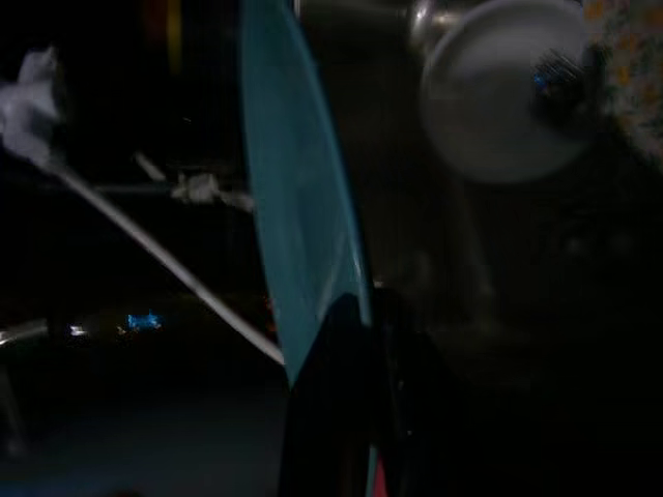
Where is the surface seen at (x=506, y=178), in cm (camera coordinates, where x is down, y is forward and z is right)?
(-6.1, 37.0, 15.2)

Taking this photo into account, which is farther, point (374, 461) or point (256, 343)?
point (256, 343)

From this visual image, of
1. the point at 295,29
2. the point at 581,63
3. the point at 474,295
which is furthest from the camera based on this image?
the point at 474,295

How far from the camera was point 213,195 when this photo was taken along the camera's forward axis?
18.45 inches

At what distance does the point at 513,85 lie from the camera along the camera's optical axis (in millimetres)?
370

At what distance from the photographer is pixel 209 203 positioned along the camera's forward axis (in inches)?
20.50

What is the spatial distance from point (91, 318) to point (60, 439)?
11.4cm

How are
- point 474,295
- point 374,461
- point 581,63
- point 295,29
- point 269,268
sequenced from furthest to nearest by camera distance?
point 474,295 > point 581,63 > point 269,268 > point 295,29 > point 374,461

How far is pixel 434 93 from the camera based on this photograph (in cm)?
40.0

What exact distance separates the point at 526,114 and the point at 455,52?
0.277 feet

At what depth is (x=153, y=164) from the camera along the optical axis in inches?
19.61

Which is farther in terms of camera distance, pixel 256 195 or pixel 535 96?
pixel 535 96

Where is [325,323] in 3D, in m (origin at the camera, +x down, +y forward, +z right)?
(0.015, 0.085, -0.002)

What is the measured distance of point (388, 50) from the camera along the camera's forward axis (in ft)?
1.68

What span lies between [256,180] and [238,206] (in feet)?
0.79

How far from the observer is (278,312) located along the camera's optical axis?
24.3 cm

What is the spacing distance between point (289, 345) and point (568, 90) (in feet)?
0.98

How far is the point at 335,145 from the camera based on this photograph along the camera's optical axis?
8.6 centimetres

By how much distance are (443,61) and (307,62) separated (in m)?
0.33

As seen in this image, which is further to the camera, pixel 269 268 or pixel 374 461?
pixel 269 268

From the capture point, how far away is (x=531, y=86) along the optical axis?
360 millimetres

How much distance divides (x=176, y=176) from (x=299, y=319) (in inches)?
12.77

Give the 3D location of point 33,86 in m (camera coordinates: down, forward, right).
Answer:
(-0.112, 0.293, -0.209)
